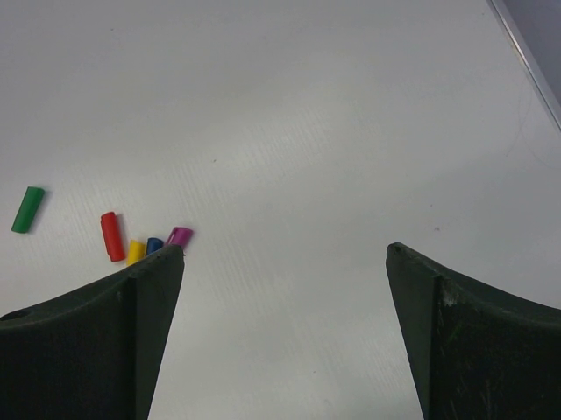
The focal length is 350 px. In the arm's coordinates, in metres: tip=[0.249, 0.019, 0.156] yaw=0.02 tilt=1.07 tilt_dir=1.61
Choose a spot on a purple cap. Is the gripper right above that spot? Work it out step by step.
Purple cap: at (180, 236)
Going straight down, the gripper lands at: (292, 262)
Gap right in the image ≈ -0.094 m
Gap up in the image ≈ 0.021 m
Image right, in the arm's axes = (cos(yaw), sin(yaw)) = (cos(0.02), sin(0.02)) = (1.000, 0.020)
Image up, in the arm's axes = (-sin(yaw), cos(yaw)) = (-0.020, 1.000)
Move = gap right × image right + gap up × image up = -0.094 × (1.000, 0.020) + 0.021 × (-0.020, 1.000) = (-0.094, 0.019) m
New position = tip + move = (0.249, 0.019) + (-0.094, 0.019) = (0.155, 0.038) m
Length of the move = √((-0.094)² + 0.019²) = 0.096 m
Lined up (within 0.02 m)? 0.096 ≥ 0.02, so no
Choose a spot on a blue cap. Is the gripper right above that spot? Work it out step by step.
Blue cap: at (152, 242)
Going straight down, the gripper lands at: (292, 262)
Gap right in the image ≈ -0.117 m
Gap up in the image ≈ 0.016 m
Image right, in the arm's axes = (cos(yaw), sin(yaw)) = (cos(0.02), sin(0.02)) = (1.000, 0.020)
Image up, in the arm's axes = (-sin(yaw), cos(yaw)) = (-0.020, 1.000)
Move = gap right × image right + gap up × image up = -0.117 × (1.000, 0.020) + 0.016 × (-0.020, 1.000) = (-0.117, 0.014) m
New position = tip + move = (0.249, 0.019) + (-0.117, 0.014) = (0.132, 0.033) m
Length of the move = √((-0.117)² + 0.014²) = 0.118 m
Lined up (within 0.02 m)? 0.118 ≥ 0.02, so no
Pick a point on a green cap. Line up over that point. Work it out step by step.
Green cap: at (33, 194)
Going straight down, the gripper lands at: (292, 262)
Gap right in the image ≈ -0.222 m
Gap up in the image ≈ 0.057 m
Image right, in the arm's axes = (cos(yaw), sin(yaw)) = (cos(0.02), sin(0.02)) = (1.000, 0.020)
Image up, in the arm's axes = (-sin(yaw), cos(yaw)) = (-0.020, 1.000)
Move = gap right × image right + gap up × image up = -0.222 × (1.000, 0.020) + 0.057 × (-0.020, 1.000) = (-0.223, 0.053) m
New position = tip + move = (0.249, 0.019) + (-0.223, 0.053) = (0.026, 0.072) m
Length of the move = √((-0.223)² + 0.053²) = 0.229 m
Already lined up (within 0.02 m)? 0.229 ≥ 0.02, so no
